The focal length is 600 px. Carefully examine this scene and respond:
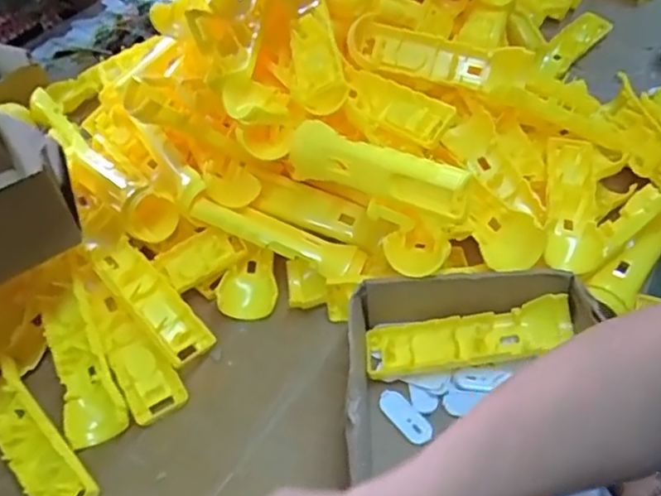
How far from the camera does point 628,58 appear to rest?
0.744 metres

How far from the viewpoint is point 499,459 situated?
292 millimetres

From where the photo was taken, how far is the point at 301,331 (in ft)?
1.724

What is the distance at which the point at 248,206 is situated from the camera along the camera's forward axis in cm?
56.2

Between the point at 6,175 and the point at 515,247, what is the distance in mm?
473

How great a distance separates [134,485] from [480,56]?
0.467 metres

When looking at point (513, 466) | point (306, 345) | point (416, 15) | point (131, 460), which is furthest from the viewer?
point (416, 15)

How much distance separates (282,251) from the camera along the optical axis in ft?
1.744

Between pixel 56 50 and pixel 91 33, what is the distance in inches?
2.11

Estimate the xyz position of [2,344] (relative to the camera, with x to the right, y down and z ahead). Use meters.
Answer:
(-0.273, 0.080, 0.511)

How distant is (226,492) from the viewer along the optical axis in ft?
1.438

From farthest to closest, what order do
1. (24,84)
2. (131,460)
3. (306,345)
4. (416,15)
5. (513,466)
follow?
(24,84), (416,15), (306,345), (131,460), (513,466)

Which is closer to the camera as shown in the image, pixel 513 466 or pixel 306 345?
pixel 513 466

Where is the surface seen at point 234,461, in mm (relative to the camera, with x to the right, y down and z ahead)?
(-72, 160, 452)

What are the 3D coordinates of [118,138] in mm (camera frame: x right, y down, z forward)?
(-227, -117, 650)

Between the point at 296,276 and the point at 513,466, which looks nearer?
the point at 513,466

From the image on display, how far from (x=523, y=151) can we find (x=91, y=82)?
1.766 ft

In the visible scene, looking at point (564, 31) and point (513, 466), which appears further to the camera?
point (564, 31)

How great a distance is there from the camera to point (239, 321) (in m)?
0.539

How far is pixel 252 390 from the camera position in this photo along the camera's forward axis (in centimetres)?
48.9

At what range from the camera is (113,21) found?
0.866 meters

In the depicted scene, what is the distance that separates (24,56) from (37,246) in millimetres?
427

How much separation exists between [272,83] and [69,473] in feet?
1.199
